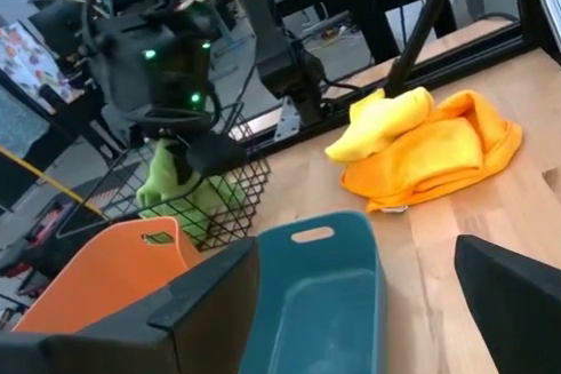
> Where does the yellow towel at [419, 150] sit laterally compared with the fingertips? Answer in a sentence.
I need to move sideways to line up with the yellow towel at [419, 150], and the move is 10.4 cm right.
> In the direction the gripper is pointing, how far off is the yellow towel at [419, 150]? Answer in a sentence.
Counting only the direction the gripper points, the yellow towel at [419, 150] is ahead of the jaw tips by 33.7 cm.
